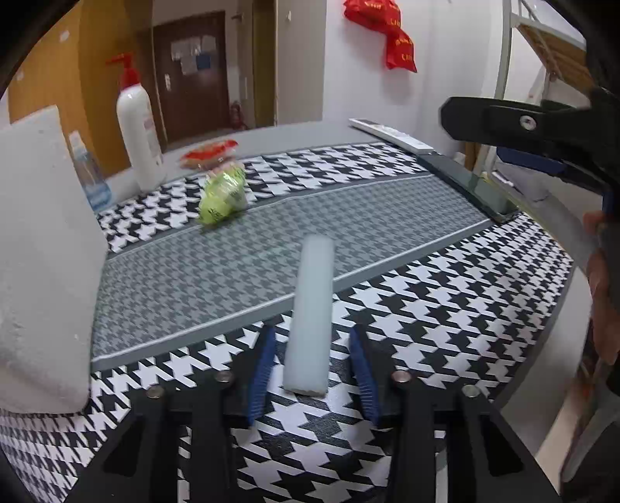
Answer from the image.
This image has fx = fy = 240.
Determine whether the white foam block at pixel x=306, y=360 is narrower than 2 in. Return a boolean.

True

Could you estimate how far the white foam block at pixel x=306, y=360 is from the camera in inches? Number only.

4.4

